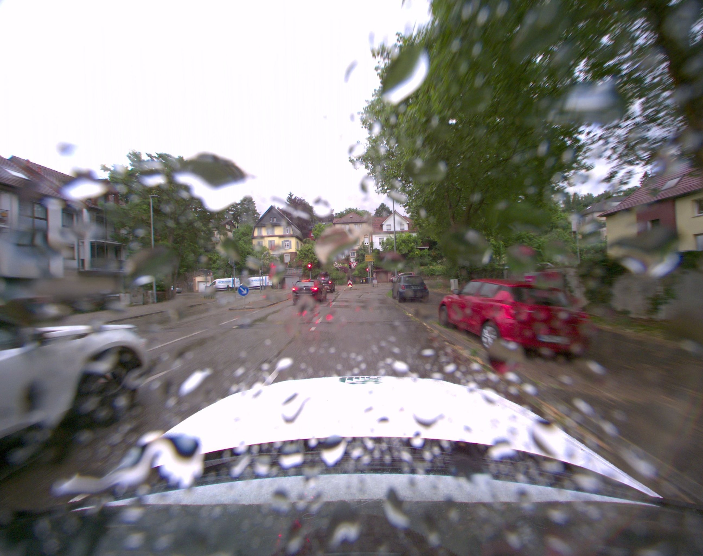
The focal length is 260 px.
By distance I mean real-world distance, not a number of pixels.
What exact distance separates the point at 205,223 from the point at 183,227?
8.98 feet

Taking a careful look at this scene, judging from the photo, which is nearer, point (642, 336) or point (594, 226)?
point (642, 336)

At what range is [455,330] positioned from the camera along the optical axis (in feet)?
23.3

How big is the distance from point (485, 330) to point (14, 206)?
98.9 feet

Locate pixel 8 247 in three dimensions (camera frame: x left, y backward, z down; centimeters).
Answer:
(2382, -1801, -198)

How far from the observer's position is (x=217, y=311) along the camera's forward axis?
43.8 feet

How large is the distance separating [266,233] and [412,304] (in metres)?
52.5

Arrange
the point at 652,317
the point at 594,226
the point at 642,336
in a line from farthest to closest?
the point at 594,226 > the point at 652,317 > the point at 642,336

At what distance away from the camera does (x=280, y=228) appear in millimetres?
59823

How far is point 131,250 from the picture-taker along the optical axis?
929 inches

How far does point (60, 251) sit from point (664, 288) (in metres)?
35.7

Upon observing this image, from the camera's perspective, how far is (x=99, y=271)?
24138 millimetres

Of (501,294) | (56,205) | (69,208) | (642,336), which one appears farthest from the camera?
(69,208)

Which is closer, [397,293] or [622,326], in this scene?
[622,326]

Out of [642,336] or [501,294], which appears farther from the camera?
[642,336]

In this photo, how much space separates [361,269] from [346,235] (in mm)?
11717

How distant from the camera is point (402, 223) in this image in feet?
196

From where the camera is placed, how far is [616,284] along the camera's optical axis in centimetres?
960

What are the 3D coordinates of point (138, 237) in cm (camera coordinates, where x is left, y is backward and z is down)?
(2069, -2495, -362)

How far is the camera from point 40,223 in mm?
19962

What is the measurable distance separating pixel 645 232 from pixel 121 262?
52233 millimetres

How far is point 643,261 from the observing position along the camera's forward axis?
27.9 ft

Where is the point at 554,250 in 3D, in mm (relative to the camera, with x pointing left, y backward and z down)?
(-19979, -26516, -2562)
